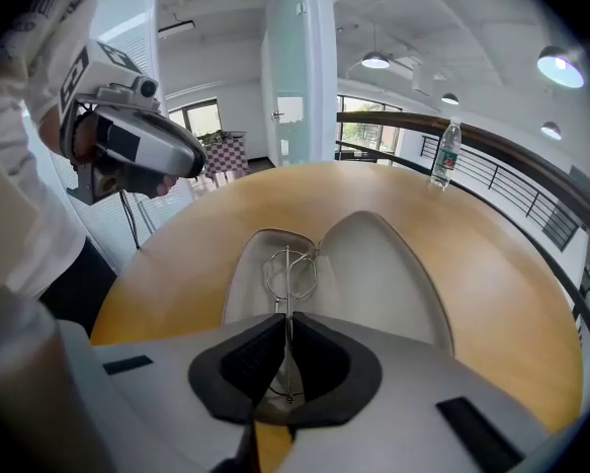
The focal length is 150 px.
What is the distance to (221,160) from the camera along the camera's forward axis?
82.91 inches

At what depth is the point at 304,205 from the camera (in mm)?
295

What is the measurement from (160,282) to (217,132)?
286.3 centimetres

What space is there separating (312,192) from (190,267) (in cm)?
27.9

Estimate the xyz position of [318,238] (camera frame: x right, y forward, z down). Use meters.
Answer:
(0.033, 0.215, 0.003)

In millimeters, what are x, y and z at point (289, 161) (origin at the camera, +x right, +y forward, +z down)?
(-54, 1595, -830)

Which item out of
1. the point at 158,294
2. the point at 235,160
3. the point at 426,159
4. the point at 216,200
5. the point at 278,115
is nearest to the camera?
the point at 158,294

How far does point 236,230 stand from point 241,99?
4.04m

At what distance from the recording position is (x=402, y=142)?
416.7 centimetres

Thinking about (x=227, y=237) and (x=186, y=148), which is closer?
(x=186, y=148)

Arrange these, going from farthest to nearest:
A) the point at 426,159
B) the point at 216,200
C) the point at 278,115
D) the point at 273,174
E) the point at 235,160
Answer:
1. the point at 426,159
2. the point at 235,160
3. the point at 278,115
4. the point at 273,174
5. the point at 216,200

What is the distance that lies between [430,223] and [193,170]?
35.5 cm

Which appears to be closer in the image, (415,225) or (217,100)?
(415,225)

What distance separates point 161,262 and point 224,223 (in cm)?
12.3

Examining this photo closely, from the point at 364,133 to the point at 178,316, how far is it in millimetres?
5583

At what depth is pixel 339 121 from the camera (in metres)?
1.03

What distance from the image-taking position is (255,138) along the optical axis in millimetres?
3316

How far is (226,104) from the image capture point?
260.5 centimetres

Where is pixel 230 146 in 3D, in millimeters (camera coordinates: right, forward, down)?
(-999, 2067, -1400)

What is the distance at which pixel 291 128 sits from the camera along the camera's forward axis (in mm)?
1272

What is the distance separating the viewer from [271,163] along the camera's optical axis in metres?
3.44

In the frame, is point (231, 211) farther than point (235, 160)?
No

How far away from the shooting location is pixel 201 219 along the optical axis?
0.28 meters
